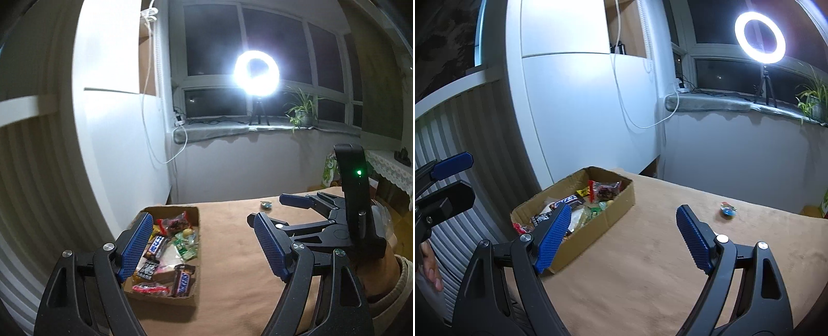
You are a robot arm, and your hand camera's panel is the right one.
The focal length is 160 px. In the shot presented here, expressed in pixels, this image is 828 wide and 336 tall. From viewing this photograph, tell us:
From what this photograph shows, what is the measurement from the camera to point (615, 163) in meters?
0.596

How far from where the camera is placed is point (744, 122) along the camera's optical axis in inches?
21.17

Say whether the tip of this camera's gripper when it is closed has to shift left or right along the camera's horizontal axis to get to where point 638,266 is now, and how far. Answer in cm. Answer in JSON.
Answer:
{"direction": "right", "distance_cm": 2.5}

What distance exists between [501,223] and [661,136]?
2.710 feet

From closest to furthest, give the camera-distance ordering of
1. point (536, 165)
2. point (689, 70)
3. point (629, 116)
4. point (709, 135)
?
point (536, 165)
point (629, 116)
point (709, 135)
point (689, 70)

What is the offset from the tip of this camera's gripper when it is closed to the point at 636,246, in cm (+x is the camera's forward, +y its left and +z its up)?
(13.7, -2.5, -11.8)

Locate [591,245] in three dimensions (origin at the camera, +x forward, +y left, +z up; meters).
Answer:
(0.276, 0.061, -0.161)

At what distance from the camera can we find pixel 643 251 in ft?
0.830

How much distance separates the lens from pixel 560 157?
1.313 feet

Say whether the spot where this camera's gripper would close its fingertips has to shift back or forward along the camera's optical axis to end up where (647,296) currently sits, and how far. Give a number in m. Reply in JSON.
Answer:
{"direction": "forward", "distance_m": 0.046}

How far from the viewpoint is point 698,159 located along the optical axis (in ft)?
2.490

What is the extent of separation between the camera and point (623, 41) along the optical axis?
669mm

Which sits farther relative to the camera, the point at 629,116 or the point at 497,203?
the point at 629,116

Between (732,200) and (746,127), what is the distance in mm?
435

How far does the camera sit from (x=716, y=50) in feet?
3.072

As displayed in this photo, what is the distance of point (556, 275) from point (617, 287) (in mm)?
113

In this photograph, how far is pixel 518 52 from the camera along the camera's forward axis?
9.08 inches

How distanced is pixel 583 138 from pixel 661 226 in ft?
1.046

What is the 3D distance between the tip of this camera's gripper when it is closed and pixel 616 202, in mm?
184

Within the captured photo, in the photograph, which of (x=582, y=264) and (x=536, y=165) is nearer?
(x=582, y=264)

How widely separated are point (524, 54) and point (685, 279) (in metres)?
0.542

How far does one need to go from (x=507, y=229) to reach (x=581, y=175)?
0.336 m

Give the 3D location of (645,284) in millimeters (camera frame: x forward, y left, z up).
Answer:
(195, -36, -190)

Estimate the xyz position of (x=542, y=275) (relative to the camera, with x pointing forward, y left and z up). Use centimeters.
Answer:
(21.2, 14.7, -20.6)

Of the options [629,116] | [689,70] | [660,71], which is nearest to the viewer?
[629,116]

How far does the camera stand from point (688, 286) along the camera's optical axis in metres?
0.175

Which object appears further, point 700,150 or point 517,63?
point 700,150
